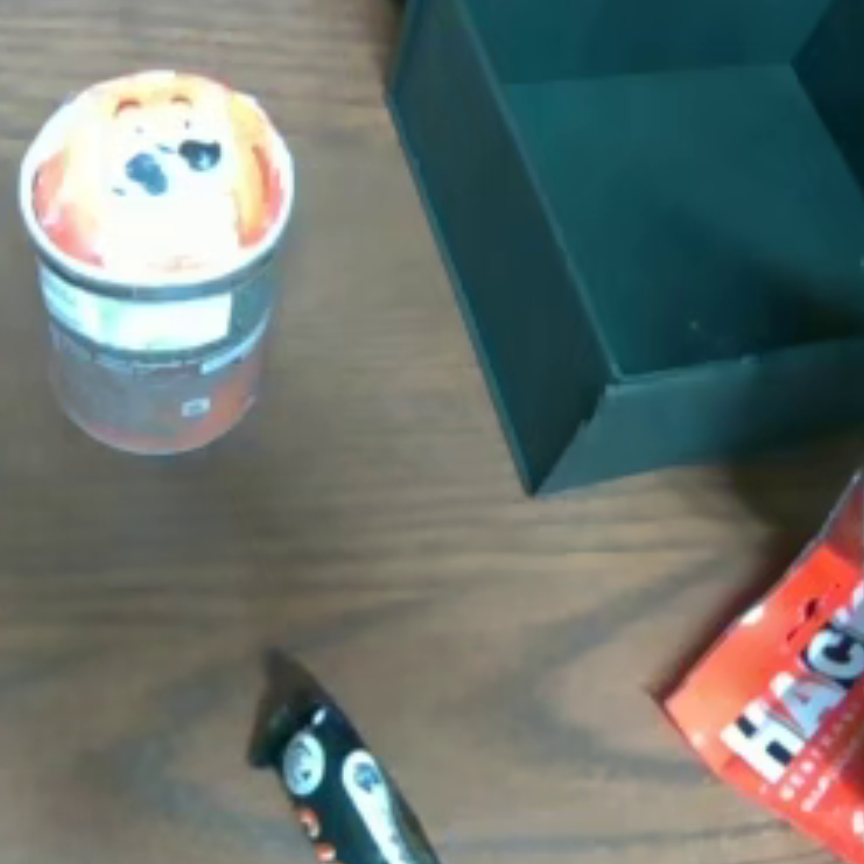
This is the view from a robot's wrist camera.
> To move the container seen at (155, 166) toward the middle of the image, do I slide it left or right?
right
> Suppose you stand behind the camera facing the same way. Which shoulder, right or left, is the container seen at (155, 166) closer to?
left
